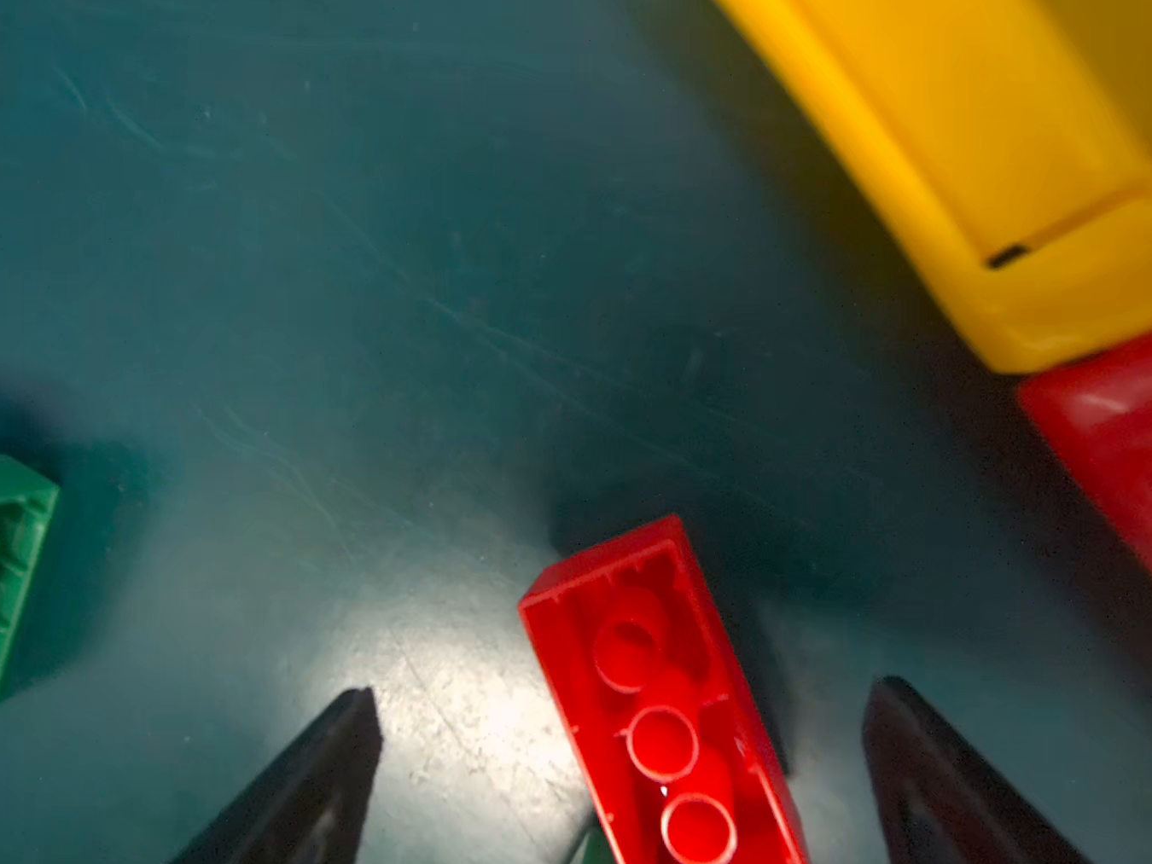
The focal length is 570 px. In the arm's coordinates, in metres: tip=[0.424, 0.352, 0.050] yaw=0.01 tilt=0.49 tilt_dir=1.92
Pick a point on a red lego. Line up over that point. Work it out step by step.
Red lego: at (623, 623)
Spot straight below the gripper: (602, 685)
Gap right in the image ≈ 0.003 m
Gap up in the image ≈ 0.012 m
Image right, in the arm's axes = (cos(yaw), sin(yaw)) = (cos(0.01), sin(0.01)) = (1.000, 0.010)
Image up, in the arm's axes = (-sin(yaw), cos(yaw)) = (-0.010, 1.000)
Move = gap right × image right + gap up × image up = 0.003 × (1.000, 0.010) + 0.012 × (-0.010, 1.000) = (0.003, 0.012) m
New position = tip + move = (0.424, 0.352) + (0.003, 0.012) = (0.427, 0.364) m
Length of the move = √(0.003² + 0.012²) = 0.012 m
Lined up to begin with (within 0.02 m)? 0.012 < 0.02, so yes
